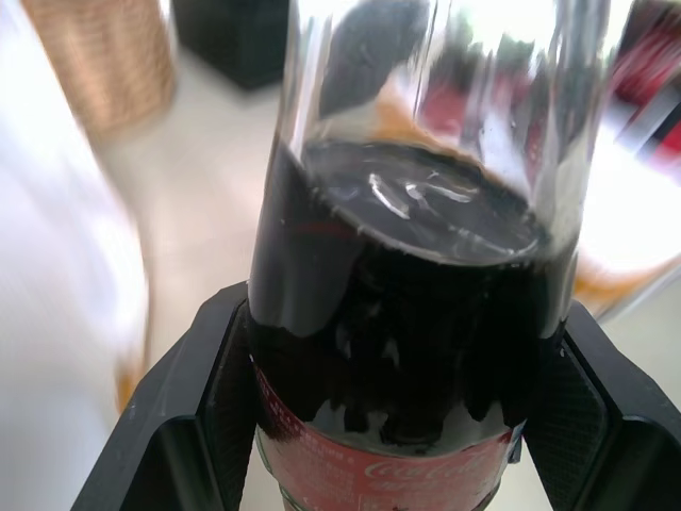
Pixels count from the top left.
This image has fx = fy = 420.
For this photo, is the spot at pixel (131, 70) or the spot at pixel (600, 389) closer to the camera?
spot at pixel (600, 389)
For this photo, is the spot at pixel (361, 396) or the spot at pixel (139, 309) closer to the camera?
spot at pixel (361, 396)
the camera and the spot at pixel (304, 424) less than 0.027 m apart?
no
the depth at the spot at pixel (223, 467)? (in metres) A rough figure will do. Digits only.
0.06
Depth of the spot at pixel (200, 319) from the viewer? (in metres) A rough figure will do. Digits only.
0.07
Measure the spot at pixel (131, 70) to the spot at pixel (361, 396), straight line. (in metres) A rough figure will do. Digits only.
0.35
